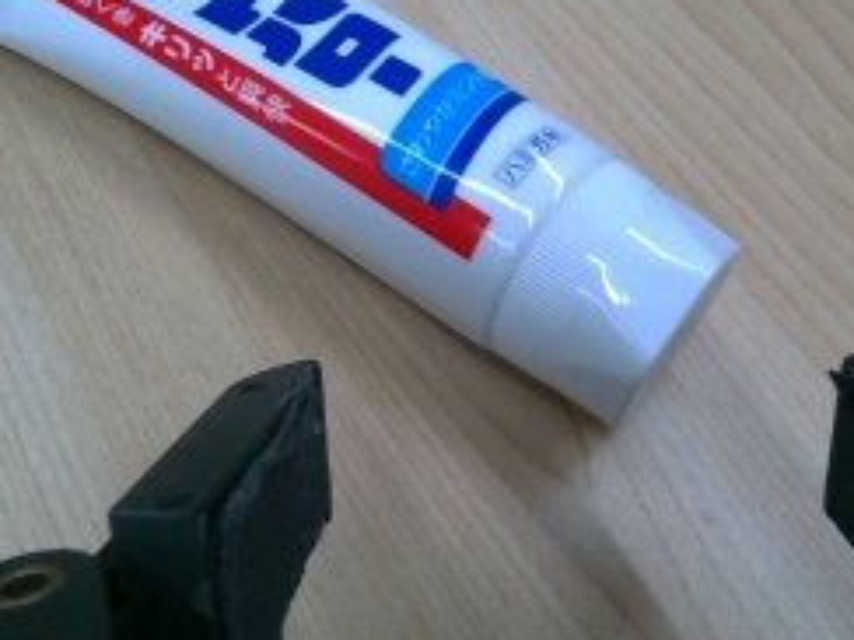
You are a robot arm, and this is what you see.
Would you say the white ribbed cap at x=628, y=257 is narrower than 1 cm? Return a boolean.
false
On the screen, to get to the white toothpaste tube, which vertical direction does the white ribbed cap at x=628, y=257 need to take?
up
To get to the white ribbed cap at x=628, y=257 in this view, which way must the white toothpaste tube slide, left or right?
right
